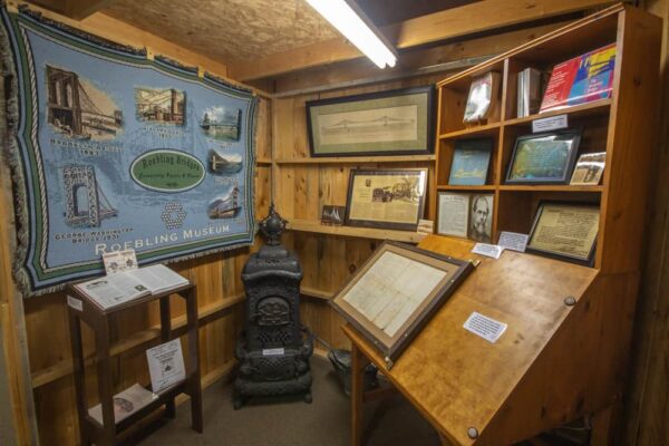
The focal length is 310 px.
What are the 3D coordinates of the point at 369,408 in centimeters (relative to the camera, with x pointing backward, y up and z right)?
(-212, -126, 24)

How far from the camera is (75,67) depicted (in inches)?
57.2

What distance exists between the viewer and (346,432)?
1915 mm

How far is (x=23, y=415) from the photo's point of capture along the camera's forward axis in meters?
1.38

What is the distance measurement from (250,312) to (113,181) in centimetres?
113

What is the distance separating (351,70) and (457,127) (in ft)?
3.13

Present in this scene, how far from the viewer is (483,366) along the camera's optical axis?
1.03 metres

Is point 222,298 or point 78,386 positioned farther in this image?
point 222,298

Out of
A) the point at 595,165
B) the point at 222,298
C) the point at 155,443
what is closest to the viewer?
the point at 595,165

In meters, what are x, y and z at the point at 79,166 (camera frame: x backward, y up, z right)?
(-1.50, 0.27, -1.22)

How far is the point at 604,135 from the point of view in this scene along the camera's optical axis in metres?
1.30

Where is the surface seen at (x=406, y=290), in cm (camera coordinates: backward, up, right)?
(-147, -32, 34)

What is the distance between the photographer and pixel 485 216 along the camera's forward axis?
156cm

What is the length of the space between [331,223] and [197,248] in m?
0.99

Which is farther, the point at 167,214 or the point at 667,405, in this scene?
the point at 167,214

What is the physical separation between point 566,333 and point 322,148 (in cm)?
198

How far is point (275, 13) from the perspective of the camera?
1.72 meters

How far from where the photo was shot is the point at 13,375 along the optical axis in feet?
4.44

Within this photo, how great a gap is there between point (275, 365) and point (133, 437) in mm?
889

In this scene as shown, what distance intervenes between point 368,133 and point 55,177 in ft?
5.97

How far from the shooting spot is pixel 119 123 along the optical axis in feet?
5.41

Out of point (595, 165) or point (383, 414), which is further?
point (383, 414)

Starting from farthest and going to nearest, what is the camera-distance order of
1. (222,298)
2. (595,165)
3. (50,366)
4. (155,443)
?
(222,298), (155,443), (50,366), (595,165)
